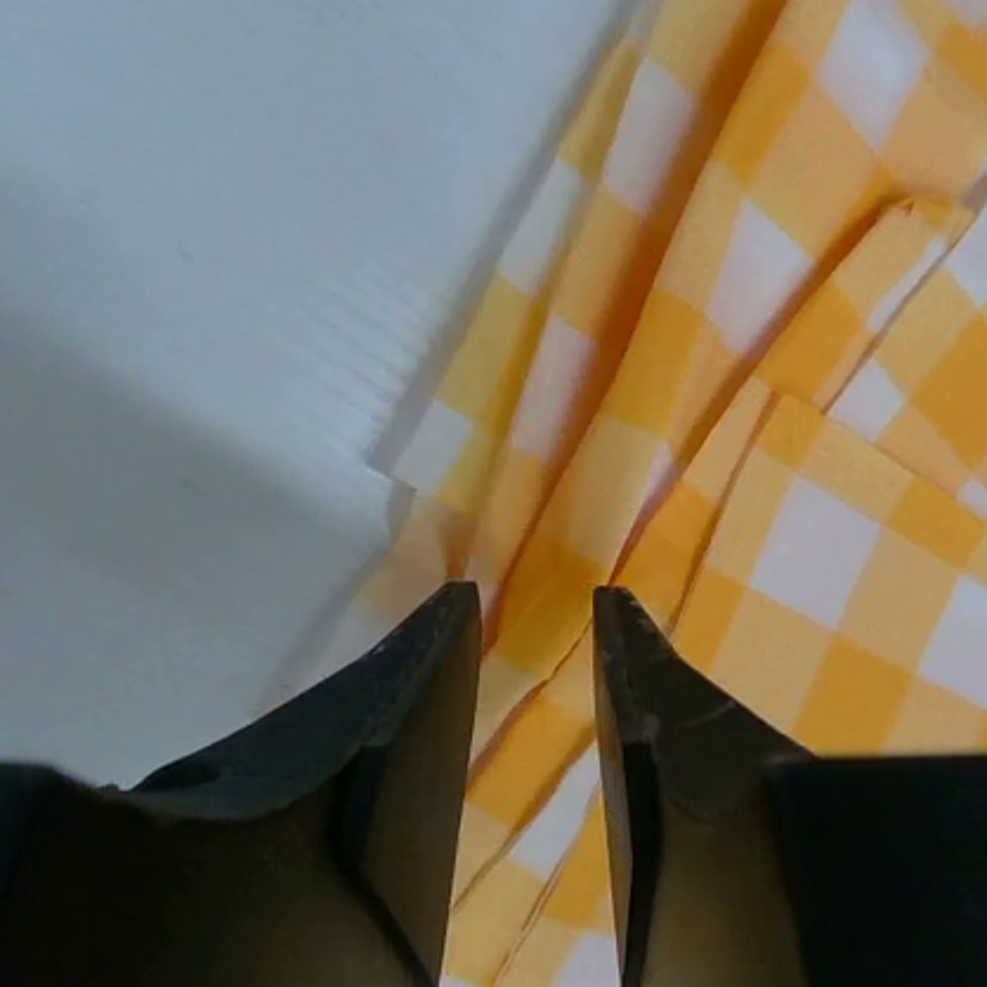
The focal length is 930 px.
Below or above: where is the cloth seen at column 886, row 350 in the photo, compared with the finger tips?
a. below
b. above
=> b. above
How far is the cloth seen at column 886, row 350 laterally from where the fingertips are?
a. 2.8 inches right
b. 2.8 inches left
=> a. 2.8 inches right
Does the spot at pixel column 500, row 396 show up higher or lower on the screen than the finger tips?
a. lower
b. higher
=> b. higher
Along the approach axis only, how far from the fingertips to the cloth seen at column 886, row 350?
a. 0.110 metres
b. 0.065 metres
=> b. 0.065 metres
